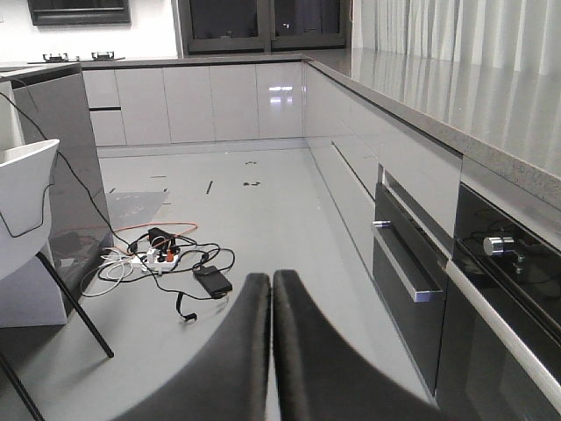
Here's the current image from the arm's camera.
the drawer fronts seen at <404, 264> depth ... 1209mm.
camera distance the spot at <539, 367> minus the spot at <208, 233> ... -1747mm.
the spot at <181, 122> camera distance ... 3845mm.
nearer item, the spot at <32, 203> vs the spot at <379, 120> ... The spot at <32, 203>.
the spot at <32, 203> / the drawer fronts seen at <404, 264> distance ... 1015mm.
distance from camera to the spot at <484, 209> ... 778mm.
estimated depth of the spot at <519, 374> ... 698mm.
